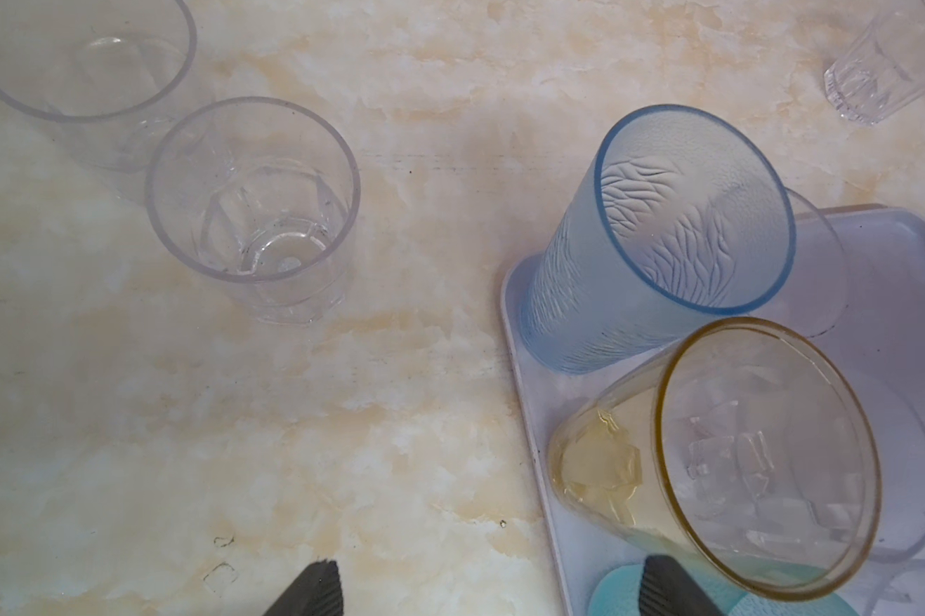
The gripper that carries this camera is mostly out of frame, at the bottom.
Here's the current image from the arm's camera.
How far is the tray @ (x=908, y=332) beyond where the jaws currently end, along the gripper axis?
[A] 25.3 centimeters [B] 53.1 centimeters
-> [A]
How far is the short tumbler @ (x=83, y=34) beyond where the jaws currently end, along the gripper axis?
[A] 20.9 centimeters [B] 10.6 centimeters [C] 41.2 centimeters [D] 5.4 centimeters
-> [A]
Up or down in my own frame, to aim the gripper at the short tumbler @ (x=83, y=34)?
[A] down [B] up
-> [B]
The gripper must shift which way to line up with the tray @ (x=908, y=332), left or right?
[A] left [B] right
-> [B]
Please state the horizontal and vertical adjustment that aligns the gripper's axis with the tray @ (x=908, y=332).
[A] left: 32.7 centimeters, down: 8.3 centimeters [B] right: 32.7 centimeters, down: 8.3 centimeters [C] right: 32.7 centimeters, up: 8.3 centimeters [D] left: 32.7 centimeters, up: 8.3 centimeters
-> [B]
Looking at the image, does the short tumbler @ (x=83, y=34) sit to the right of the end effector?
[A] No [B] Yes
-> [A]
